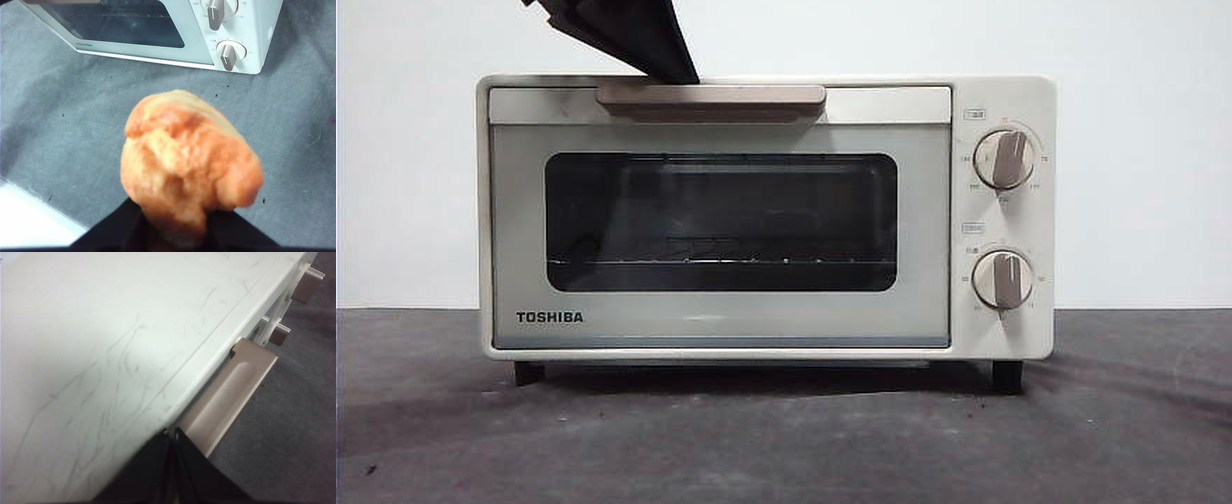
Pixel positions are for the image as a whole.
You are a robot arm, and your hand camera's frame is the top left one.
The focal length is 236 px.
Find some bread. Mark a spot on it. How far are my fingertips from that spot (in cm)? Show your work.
Where the fingertips would meet: pixel (173, 182), depth ~ 12.3 cm
Bread: pixel (189, 163), depth ~ 7.6 cm
Ahead = object depth - fingertip depth = 7.6 - 12.3 = -4.7 cm
Right of the fingertips ~ 0.4 cm
Down from the fingertips ~ -1.7 cm
Distance = sqrt(ahead**2 + right**2 + down**2) = sqrt((-4.7)**2 + 0.4**2 + (-1.7)**2) = 5.0 cm
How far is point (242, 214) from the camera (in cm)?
29.7
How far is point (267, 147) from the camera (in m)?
0.311
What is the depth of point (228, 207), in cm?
7.9
